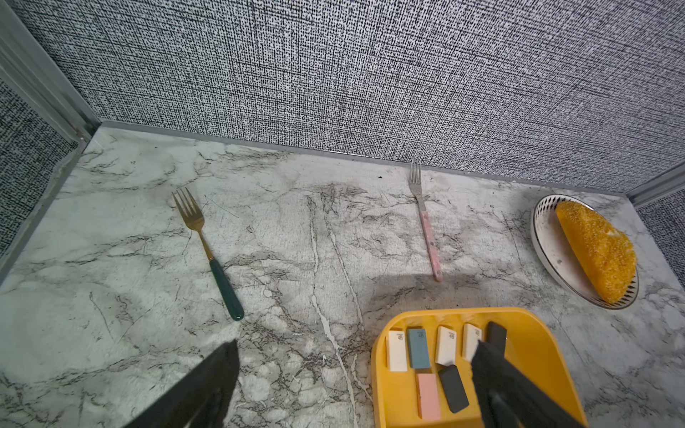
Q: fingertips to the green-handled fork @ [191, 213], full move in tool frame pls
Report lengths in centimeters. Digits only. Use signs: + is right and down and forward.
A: -22.5, 5.8, 24.3
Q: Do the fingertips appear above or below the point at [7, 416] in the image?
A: above
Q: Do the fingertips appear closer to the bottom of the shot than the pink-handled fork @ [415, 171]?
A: yes
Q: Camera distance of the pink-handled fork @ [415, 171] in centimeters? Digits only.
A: 45.9
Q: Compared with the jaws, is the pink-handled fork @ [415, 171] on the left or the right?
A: right
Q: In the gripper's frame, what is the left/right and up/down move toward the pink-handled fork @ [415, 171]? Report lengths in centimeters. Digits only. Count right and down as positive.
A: 12.5, 4.5
